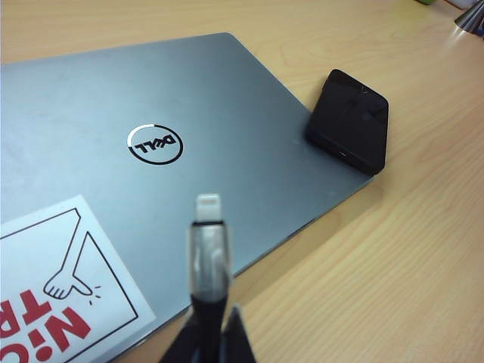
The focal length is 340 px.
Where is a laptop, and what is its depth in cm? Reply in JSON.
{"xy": [137, 128], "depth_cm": 26.2}
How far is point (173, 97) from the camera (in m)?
0.295
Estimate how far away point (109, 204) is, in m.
0.218
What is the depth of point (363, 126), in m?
0.346
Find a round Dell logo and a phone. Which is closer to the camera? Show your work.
Round Dell logo: at (155, 144), depth: about 25.9 cm
Phone: at (349, 121), depth: about 34.2 cm
Depths: 25.9 < 34.2
Closer: round Dell logo
